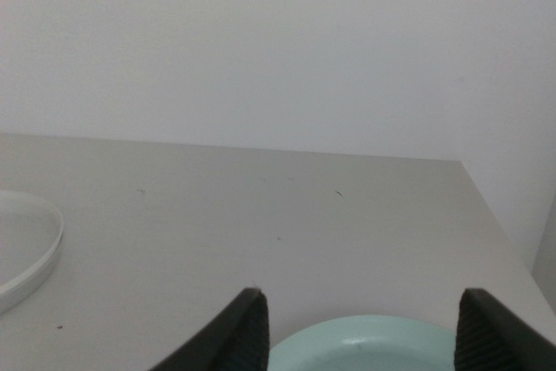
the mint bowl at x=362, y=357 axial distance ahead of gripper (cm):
16.8
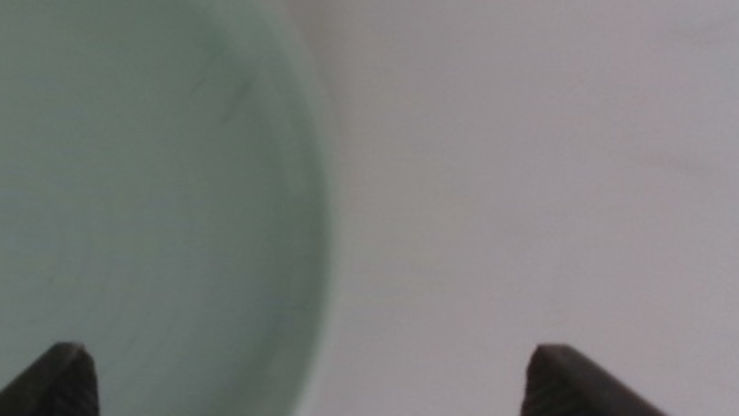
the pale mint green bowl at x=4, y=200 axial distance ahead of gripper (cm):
10.6
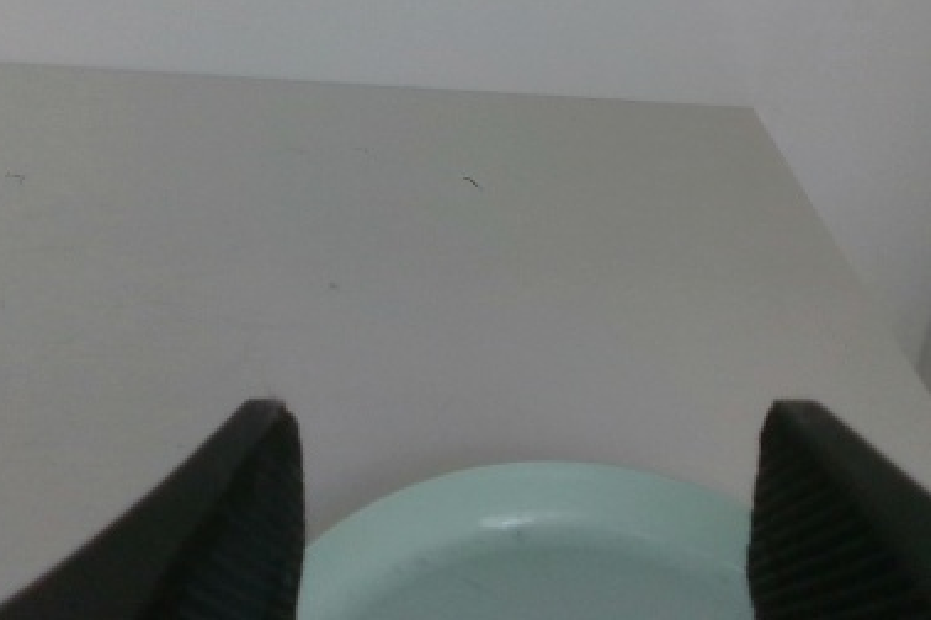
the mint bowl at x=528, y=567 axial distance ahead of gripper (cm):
16.5
